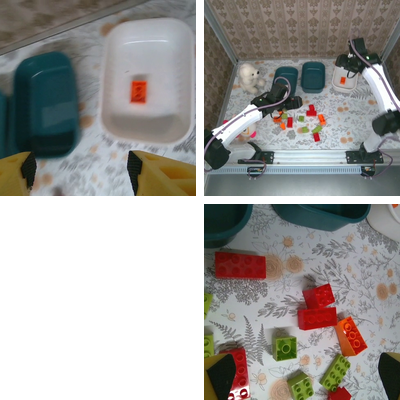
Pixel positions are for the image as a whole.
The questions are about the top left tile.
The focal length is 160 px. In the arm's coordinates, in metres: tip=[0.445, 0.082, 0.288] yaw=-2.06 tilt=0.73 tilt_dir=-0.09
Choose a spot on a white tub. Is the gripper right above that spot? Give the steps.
White tub: at (147, 78)
Where the gripper would land: (119, 141)
Error right in the image ≈ 0.065 m
Error up in the image ≈ 0.135 m
Image right, in the arm's axes = (cos(yaw), sin(yaw)) = (cos(-2.06), sin(-2.06)) = (-0.470, -0.883)
Image up, in the arm's axes = (-sin(yaw), cos(yaw)) = (0.883, -0.470)
Move = error right × image right + error up × image up = 0.065 × (-0.470, -0.883) + 0.135 × (0.883, -0.470) = (0.089, -0.121) m
Target = tip + move = (0.445, 0.082) + (0.089, -0.121) = (0.534, -0.039) m
Length of the move = √(0.089² + (-0.121)²) = 0.150 m
Lined up (within 0.02 m)? 0.150 ≥ 0.02, so no
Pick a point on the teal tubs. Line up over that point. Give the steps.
Teal tubs: at (46, 101)
Where the gripper would land: (119, 141)
Error right in the image ≈ -0.192 m
Error up in the image ≈ 0.101 m
Image right, in the arm's axes = (cos(yaw), sin(yaw)) = (cos(-2.06), sin(-2.06)) = (-0.470, -0.883)
Image up, in the arm's axes = (-sin(yaw), cos(yaw)) = (0.883, -0.470)
Move = error right × image right + error up × image up = -0.192 × (-0.470, -0.883) + 0.101 × (0.883, -0.470) = (0.179, 0.122) m
Target = tip + move = (0.445, 0.082) + (0.179, 0.122) = (0.624, 0.204) m
Length of the move = √(0.179² + 0.122²) = 0.217 m
Lined up already (within 0.02 m)? 0.217 ≥ 0.02, so no
